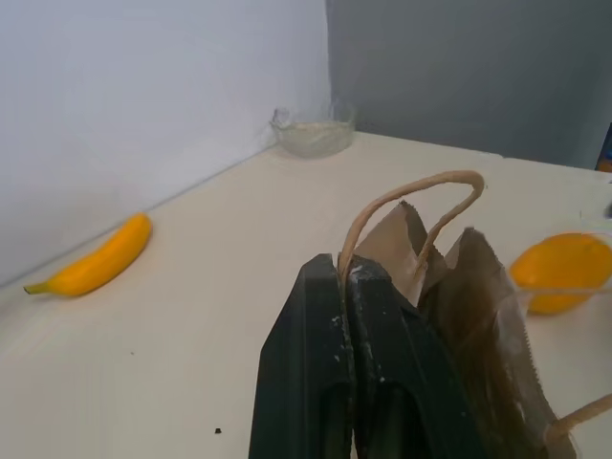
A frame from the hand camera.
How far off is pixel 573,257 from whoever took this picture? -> 32.8 cm
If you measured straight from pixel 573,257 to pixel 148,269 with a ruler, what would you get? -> 45.9 cm
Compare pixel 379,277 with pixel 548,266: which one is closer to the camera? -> Pixel 379,277
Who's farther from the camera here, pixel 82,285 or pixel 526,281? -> Pixel 82,285
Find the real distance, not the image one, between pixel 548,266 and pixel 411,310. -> 32.0 cm
